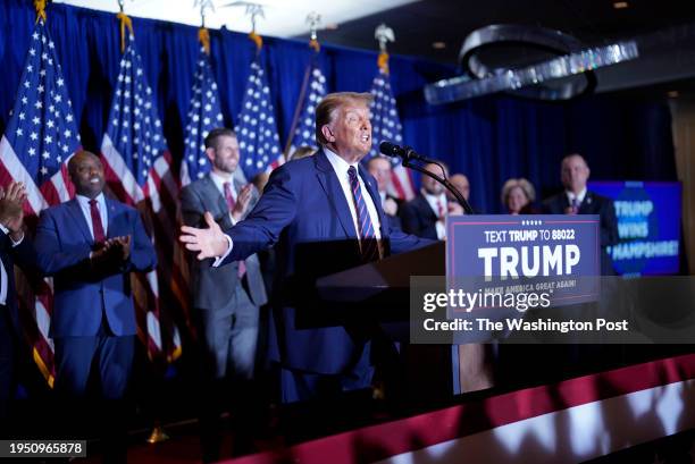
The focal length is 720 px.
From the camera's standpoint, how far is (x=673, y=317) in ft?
19.0

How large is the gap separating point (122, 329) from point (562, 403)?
7.68 ft

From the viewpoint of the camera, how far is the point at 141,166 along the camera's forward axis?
15.6ft

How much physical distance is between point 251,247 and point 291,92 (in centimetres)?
396

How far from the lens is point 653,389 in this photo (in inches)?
93.9

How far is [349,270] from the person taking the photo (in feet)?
6.65

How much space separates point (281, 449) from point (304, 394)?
0.68 meters

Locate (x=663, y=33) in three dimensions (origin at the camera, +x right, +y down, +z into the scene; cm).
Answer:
(245, -154, 560)

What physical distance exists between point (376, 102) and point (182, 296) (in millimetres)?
2569

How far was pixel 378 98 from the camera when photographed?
21.0 ft

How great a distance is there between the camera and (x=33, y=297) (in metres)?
4.23

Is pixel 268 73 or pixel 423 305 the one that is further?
pixel 268 73

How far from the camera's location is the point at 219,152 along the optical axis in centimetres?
430

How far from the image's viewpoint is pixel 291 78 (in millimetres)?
5875

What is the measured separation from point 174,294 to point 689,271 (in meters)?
7.67

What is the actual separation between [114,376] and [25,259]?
727 mm

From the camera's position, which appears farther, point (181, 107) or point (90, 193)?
point (181, 107)

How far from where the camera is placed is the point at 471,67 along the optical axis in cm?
628

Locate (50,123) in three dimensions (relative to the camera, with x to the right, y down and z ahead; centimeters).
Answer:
(-177, -65, 432)

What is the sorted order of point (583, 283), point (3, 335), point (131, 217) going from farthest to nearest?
point (131, 217) → point (3, 335) → point (583, 283)

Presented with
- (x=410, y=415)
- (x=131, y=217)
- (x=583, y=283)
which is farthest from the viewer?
(x=131, y=217)

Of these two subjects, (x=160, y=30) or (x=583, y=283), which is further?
(x=160, y=30)

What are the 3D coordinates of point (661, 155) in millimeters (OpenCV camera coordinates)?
(4092, -992, 9430)
